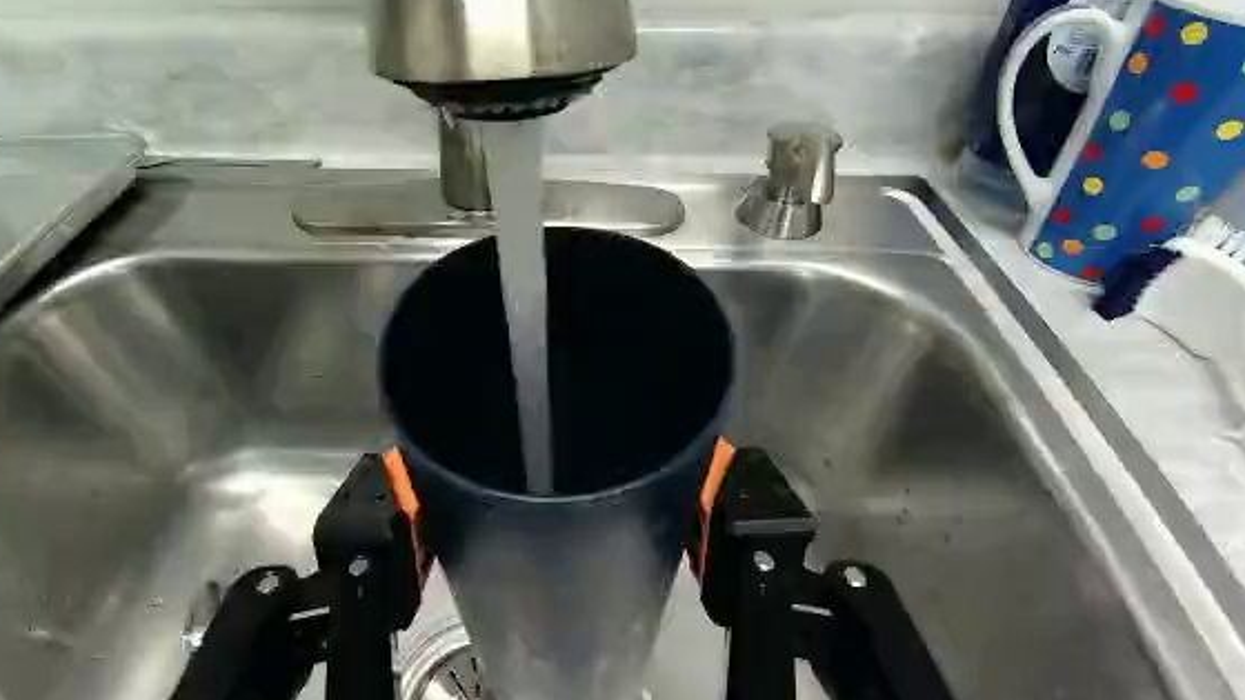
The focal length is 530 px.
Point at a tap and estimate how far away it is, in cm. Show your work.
Pixel: (781, 205)
Opposite edges: (767, 169), (833, 196)
Apparent size = √((833 − 767)² + (196 − 169)²) = 71 px
Physical size ≈ 4.2 cm
Depth = focal length × physical size / apparent size = 530 × 4.2 / 71 = 31.4 cm
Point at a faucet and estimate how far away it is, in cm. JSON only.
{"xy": [499, 16], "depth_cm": 8.7}
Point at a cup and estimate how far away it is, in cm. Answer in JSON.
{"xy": [1154, 145], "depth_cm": 23.7}
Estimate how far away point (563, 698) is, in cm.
14.6
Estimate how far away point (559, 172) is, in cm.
37.6
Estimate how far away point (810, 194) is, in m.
0.318
